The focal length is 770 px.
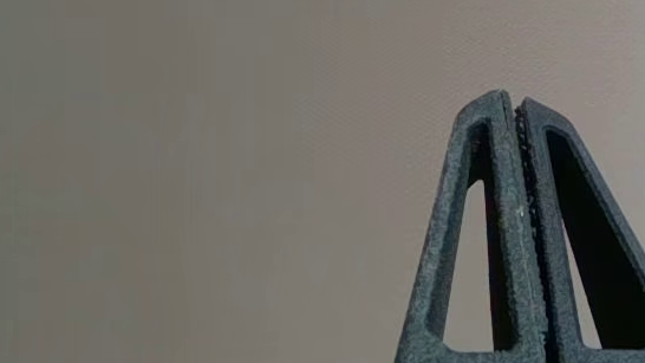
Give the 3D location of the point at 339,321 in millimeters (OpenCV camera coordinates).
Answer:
(14, 100, 561)

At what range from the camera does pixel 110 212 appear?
0.521 meters

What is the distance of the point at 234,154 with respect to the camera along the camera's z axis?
19.10 inches

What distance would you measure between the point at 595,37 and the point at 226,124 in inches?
8.77

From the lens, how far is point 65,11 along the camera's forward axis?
1.450 feet

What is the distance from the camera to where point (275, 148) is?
48.0cm

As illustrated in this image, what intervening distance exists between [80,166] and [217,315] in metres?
0.144

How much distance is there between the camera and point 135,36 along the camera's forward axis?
0.446 m

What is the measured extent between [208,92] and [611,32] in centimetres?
23.4

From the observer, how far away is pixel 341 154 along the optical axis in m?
0.477

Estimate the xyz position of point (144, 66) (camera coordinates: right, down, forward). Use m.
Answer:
(-0.099, -0.066, 0.456)

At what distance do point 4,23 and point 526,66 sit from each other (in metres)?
0.291

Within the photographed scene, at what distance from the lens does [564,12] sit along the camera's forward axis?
407mm

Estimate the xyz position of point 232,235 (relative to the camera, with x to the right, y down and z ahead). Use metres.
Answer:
(-0.057, 0.035, 0.524)

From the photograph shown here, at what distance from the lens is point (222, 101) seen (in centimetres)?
46.4

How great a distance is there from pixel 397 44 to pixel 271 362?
278 millimetres

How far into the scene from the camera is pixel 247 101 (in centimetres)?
46.3
